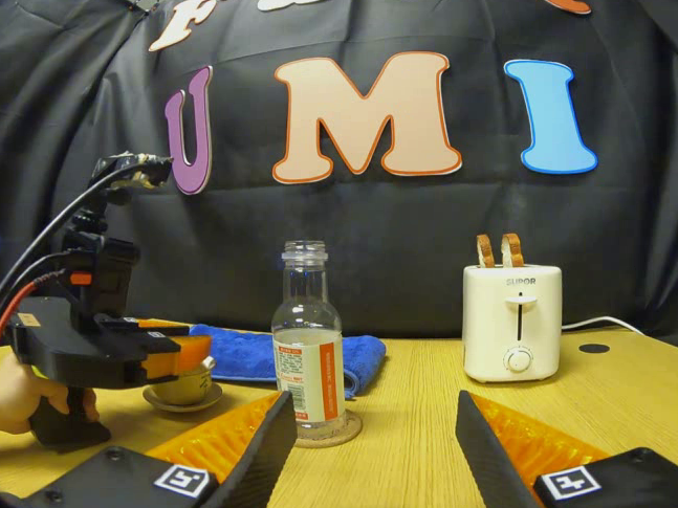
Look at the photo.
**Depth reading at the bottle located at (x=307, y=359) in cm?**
roughly 27.5 centimetres

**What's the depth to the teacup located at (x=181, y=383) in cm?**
roughly 30.9 centimetres

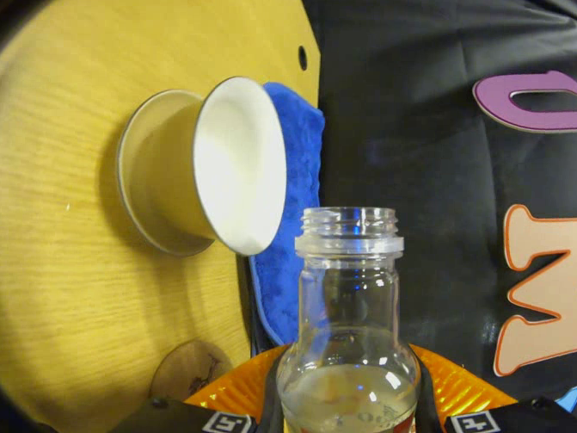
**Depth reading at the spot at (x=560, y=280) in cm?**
roughly 30.1 centimetres

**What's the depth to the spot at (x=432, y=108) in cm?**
roughly 45.3 centimetres

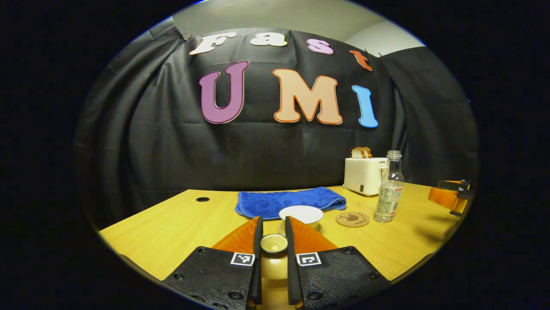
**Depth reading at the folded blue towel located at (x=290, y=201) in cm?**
roughly 37.7 centimetres

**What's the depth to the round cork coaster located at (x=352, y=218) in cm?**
roughly 27.1 centimetres

